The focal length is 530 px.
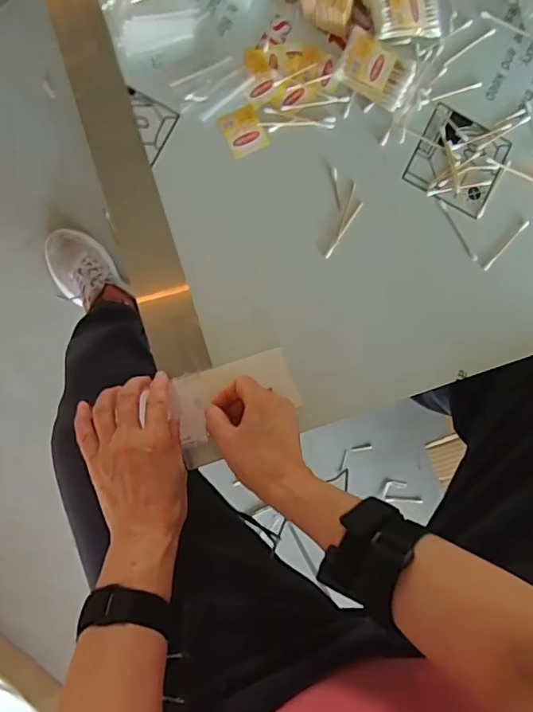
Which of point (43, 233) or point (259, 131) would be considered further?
point (43, 233)

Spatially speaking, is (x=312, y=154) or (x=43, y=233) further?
(x=43, y=233)

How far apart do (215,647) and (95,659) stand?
0.403ft

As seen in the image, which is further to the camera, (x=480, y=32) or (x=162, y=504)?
(x=480, y=32)

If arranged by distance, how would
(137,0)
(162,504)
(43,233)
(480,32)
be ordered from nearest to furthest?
(162,504)
(137,0)
(480,32)
(43,233)

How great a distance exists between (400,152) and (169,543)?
0.432 meters

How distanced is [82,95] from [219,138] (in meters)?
0.138

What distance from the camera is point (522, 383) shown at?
21.62 inches

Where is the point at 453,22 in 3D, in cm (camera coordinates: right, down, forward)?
(19.6, -34.9, 55.2)

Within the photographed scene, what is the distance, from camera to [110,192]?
0.507 meters

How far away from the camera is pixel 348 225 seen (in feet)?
1.738

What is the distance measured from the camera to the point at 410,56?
1.767ft

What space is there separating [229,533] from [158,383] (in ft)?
0.552

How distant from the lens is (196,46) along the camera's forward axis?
52.0 cm

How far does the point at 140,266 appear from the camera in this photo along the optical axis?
508 millimetres

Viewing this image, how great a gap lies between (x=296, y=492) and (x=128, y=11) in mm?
461

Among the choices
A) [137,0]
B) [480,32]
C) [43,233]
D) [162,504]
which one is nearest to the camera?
[162,504]

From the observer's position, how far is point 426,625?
0.332 metres

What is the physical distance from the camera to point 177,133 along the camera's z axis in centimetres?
51.6

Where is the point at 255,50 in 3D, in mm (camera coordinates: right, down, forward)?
(-11, -306, 528)

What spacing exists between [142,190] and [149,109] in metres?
0.082

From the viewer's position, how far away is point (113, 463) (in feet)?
1.405

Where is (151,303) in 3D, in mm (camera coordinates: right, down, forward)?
(-110, -50, 502)
